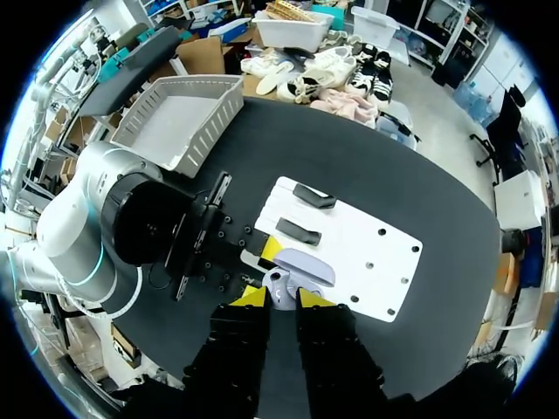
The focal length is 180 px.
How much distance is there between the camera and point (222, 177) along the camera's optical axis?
161 millimetres

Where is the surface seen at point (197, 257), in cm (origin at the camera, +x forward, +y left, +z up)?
(15.1, 7.7, -3.4)

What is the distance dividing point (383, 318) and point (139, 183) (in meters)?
0.38

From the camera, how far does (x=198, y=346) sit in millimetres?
273

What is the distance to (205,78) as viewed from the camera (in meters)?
0.32

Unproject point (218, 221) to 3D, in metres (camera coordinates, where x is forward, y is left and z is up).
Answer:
(0.155, 0.057, -0.002)

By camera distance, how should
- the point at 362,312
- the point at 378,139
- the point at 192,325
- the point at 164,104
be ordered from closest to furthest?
the point at 362,312 → the point at 192,325 → the point at 378,139 → the point at 164,104

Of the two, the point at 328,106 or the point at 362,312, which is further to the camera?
the point at 328,106

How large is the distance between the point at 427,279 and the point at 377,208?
183mm

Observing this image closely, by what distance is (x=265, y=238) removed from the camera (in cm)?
14.7

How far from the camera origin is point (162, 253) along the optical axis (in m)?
0.14

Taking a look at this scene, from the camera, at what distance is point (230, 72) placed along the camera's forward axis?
104.5 cm

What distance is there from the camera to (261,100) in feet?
1.21

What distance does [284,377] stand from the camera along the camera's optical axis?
0.25 meters

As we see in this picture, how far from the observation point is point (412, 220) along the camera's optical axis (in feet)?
0.96

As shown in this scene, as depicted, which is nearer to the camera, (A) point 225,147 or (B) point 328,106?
(A) point 225,147

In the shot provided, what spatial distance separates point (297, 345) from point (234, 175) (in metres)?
0.33

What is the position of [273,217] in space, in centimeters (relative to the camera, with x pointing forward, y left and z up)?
(30.3, 1.6, 0.2)

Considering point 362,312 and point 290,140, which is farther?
point 290,140

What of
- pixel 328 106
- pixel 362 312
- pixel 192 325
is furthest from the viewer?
pixel 328 106

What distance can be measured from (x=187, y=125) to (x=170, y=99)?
18.4 centimetres

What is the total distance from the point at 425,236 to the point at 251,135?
1.338ft

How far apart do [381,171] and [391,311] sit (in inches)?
10.35
